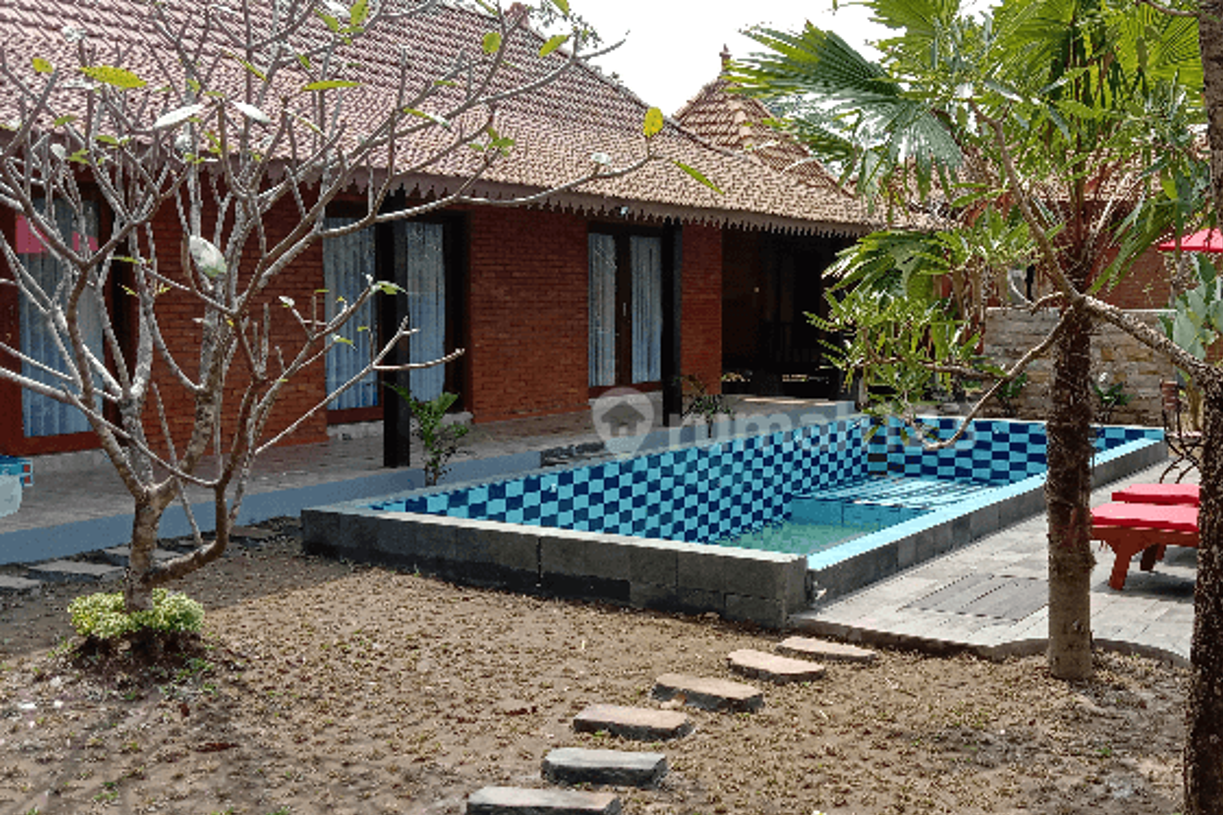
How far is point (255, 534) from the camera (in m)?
9.555
